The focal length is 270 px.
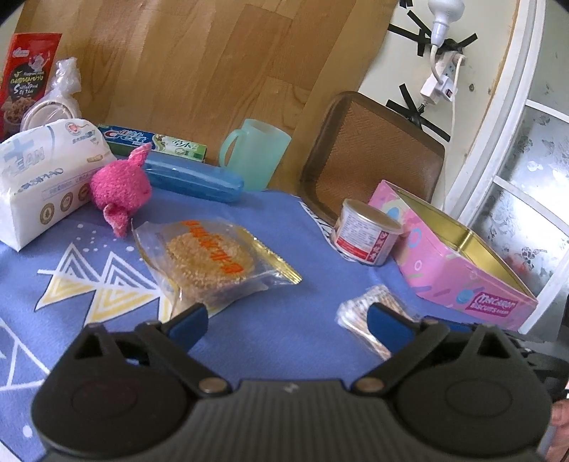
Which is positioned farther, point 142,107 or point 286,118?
point 286,118

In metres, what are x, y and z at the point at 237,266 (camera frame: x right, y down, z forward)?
(-0.036, 0.015, 0.177)

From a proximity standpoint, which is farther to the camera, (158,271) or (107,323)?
(158,271)

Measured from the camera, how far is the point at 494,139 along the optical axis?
55.0 cm

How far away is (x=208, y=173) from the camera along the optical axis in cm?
31.0

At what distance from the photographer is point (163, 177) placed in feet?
0.923

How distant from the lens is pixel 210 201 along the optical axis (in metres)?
0.307

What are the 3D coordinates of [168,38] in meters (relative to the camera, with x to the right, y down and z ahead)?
(-0.209, -0.350, 0.310)

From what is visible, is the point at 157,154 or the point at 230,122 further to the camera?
the point at 230,122

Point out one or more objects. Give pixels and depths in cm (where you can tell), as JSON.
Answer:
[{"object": "wrapped cake", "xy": [210, 263], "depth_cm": 16.6}, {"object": "red snack bag", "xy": [27, 78]}, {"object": "pink plush toy", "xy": [119, 187], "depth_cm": 17.7}, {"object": "white tissue pack", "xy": [43, 178]}]

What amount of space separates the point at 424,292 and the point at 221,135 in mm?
416

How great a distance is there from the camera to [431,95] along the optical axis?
450 millimetres

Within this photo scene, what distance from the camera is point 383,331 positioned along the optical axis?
0.125m

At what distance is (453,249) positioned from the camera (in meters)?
0.592

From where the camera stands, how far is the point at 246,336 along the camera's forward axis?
0.161 m

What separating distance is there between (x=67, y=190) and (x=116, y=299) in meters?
0.111

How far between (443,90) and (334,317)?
52.2cm

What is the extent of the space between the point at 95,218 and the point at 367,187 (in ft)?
1.636
